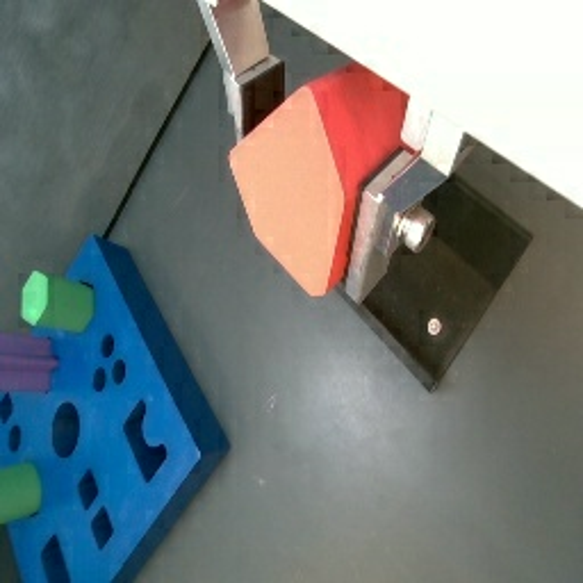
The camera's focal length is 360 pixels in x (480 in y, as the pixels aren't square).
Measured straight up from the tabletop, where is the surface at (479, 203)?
About 0.036 meters
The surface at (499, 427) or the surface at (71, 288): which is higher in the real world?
The surface at (71, 288)
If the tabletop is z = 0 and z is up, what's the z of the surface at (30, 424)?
About 0.050 meters
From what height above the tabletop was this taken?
About 0.313 meters
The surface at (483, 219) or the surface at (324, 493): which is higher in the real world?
The surface at (483, 219)
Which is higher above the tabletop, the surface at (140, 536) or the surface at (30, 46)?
The surface at (30, 46)
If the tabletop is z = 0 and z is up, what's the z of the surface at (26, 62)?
About 0.110 meters
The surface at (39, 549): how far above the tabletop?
About 0.050 meters
